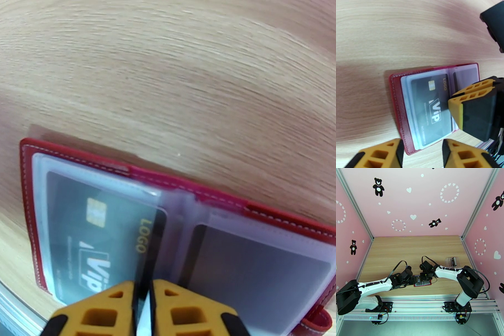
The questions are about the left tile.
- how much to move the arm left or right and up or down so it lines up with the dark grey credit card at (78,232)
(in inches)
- left: 1.2 inches, up: 0.7 inches
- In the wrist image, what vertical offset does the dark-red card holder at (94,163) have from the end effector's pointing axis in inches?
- up: 1.9 inches
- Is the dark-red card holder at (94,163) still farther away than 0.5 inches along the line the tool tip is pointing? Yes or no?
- yes
